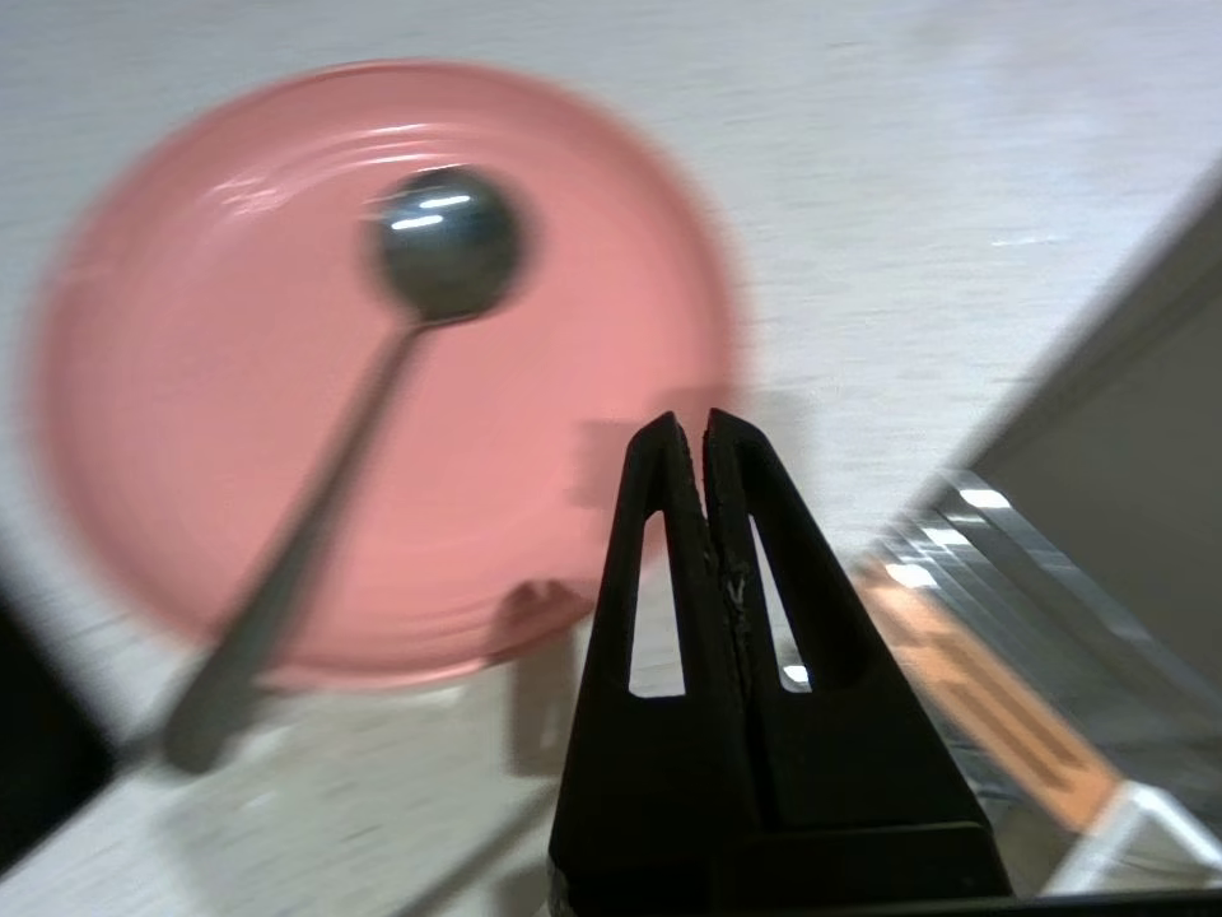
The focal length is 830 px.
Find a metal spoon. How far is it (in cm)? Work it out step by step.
Pixel: (363, 419)
Endpoints: (234, 742), (476, 173)
Size in the image = sqrt((476 - 234)**2 + (742 - 173)**2) = 618 px
True size ~ 17.6 cm
Depth = focal length * true size / size in the image = 830 * 17.6 / 618 = 23.6 cm
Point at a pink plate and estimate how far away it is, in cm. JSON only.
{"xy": [210, 419], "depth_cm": 23.3}
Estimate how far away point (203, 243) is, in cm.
24.7
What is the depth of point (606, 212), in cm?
25.6
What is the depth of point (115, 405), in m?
0.229
